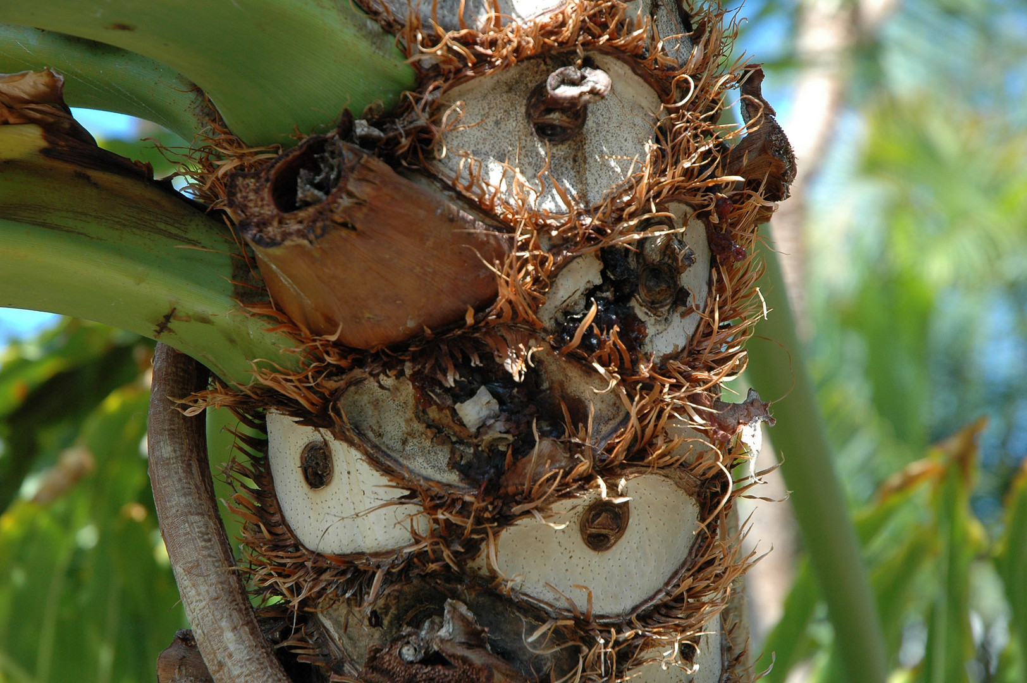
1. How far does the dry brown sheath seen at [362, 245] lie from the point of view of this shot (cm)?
Roughly 49.3 cm from the viewpoint.
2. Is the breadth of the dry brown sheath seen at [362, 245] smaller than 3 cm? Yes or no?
No
